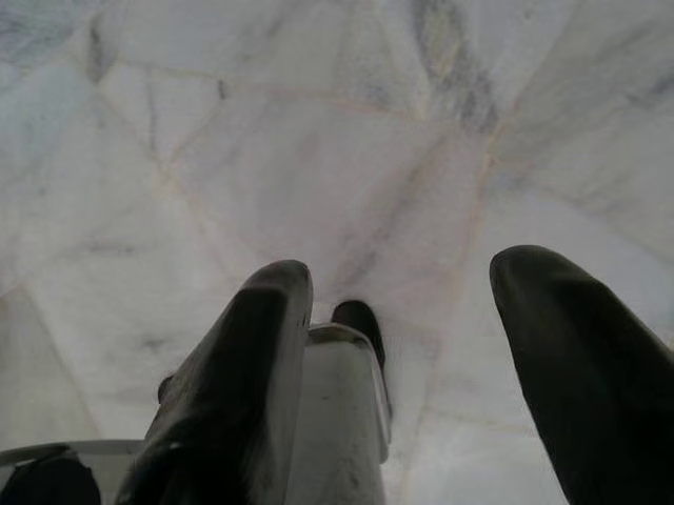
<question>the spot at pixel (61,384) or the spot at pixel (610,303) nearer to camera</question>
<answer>The spot at pixel (610,303)</answer>
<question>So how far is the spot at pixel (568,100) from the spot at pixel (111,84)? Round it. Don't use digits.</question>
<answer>Seventy centimetres</answer>
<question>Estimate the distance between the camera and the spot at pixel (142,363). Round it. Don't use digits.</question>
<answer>Sixty-eight centimetres</answer>
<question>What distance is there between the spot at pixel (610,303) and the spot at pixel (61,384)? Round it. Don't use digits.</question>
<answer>Eighty-three centimetres</answer>
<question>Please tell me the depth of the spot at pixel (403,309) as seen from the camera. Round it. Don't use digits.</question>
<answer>Sixty-three centimetres</answer>
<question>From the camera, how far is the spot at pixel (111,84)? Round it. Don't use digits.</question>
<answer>Sixty-nine centimetres</answer>
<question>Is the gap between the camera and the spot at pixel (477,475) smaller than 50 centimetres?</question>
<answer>No</answer>
